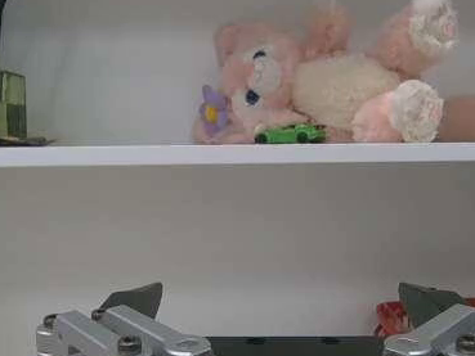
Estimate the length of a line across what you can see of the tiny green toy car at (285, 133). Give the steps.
Real size ≈ 7.6 cm
Edge pixels: (258, 133), (325, 133)
Size in pixels = 325 − 258 = 67 px
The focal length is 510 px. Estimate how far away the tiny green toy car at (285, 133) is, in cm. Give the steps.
Depth = focal length × real size ÷ size in pixels = 510 × 7.6 ÷ 67 = 57.9 cm
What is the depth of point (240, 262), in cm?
73.2
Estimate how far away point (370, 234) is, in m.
0.743
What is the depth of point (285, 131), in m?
0.560
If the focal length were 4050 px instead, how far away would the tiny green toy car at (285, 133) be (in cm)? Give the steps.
Depth = focal length × real size ÷ size in pixels = 4050 × 7.6 ÷ 67 = 459.4 cm
